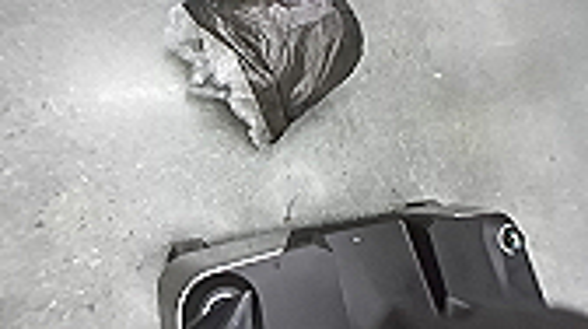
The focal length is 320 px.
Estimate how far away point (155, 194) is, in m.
0.671
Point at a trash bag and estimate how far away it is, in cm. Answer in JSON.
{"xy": [271, 50], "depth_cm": 60.3}
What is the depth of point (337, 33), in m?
0.655
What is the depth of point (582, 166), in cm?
127.4
